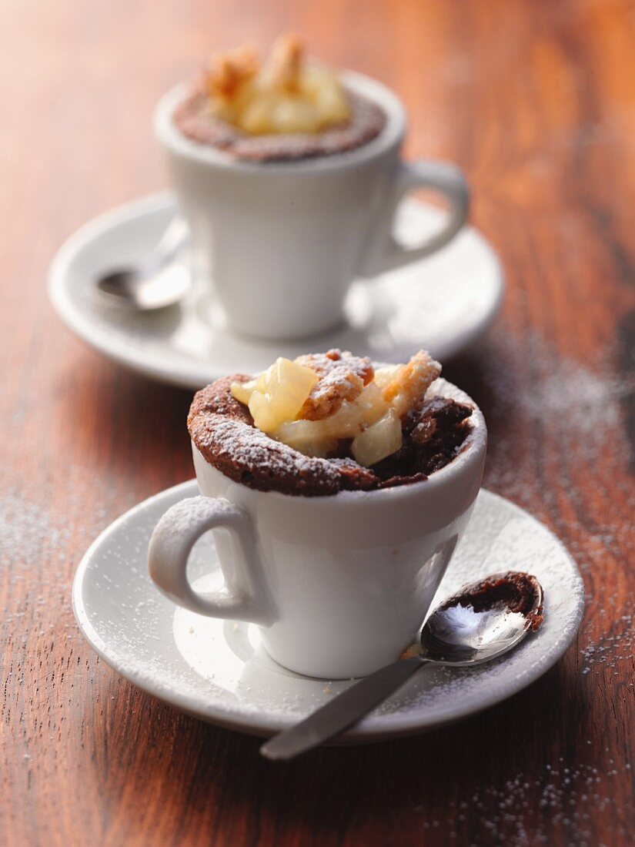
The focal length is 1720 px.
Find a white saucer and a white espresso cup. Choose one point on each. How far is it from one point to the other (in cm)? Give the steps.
White saucer: at (276, 692), depth ≈ 36.9 cm
White espresso cup: at (323, 560), depth ≈ 35.6 cm
Difference in the image plane ≈ 3.1 cm
Depth difference = 36.9 - 35.6 = 1.3 cm
Straight-line distance = √(difference in the image plane² + depth difference²) = √(3.1² + 1.3²) = 3.4 cm
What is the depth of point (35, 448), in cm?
48.2
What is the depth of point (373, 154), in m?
0.524
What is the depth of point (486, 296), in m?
0.545
